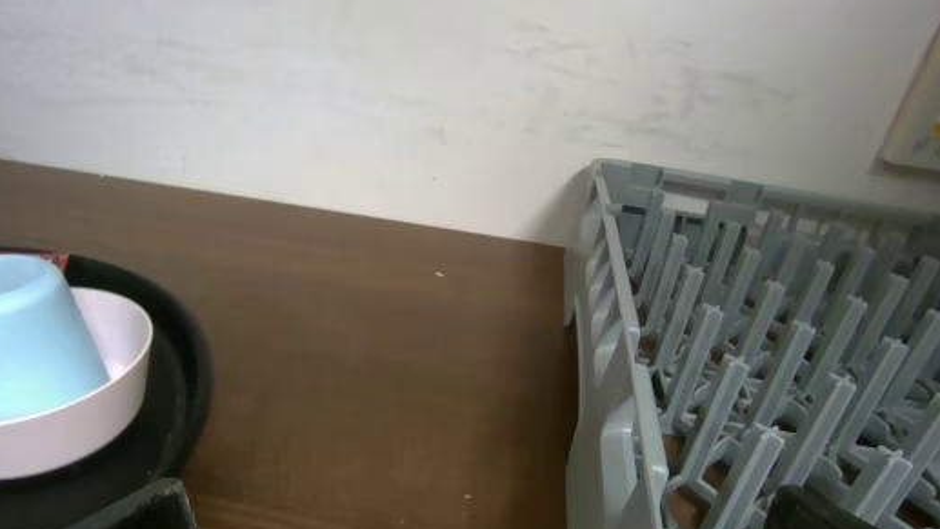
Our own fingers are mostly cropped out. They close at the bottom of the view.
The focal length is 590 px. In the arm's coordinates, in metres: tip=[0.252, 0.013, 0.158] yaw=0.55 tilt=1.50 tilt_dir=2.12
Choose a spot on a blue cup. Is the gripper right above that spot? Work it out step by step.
Blue cup: pixel (13, 364)
Going straight down, the gripper lands: below the image
Offset right in the image ≈ -0.195 m
Offset up in the image ≈ 0.145 m
Image right, in the arm's axes = (cos(yaw), sin(yaw)) = (cos(0.55), sin(0.55)) = (0.853, 0.523)
Image up, in the arm's axes = (-sin(yaw), cos(yaw)) = (-0.523, 0.853)
Move = offset right · image right + offset up · image up = -0.195 · (0.853, 0.523) + 0.145 · (-0.523, 0.853) = (-0.242, 0.022) m
Target = tip + move = (0.252, 0.013) + (-0.242, 0.022) = (0.010, 0.035) m
Length of the move = √((-0.242)² + 0.022²) = 0.243 m
Lined up (within 0.02 m)? 0.243 ≥ 0.02, so no
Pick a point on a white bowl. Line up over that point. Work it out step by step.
White bowl: pixel (13, 449)
Going straight down, the gripper lands: below the image
Offset right in the image ≈ -0.191 m
Offset up in the image ≈ 0.128 m
Image right, in the arm's axes = (cos(yaw), sin(yaw)) = (cos(0.55), sin(0.55)) = (0.853, 0.523)
Image up, in the arm's axes = (-sin(yaw), cos(yaw)) = (-0.523, 0.853)
Move = offset right · image right + offset up · image up = -0.191 · (0.853, 0.523) + 0.128 · (-0.523, 0.853) = (-0.230, 0.009) m
Target = tip + move = (0.252, 0.013) + (-0.230, 0.009) = (0.022, 0.022) m
Length of the move = √((-0.230)² + 0.009²) = 0.230 m
Already lined up (within 0.02 m)? 0.230 ≥ 0.02, so no
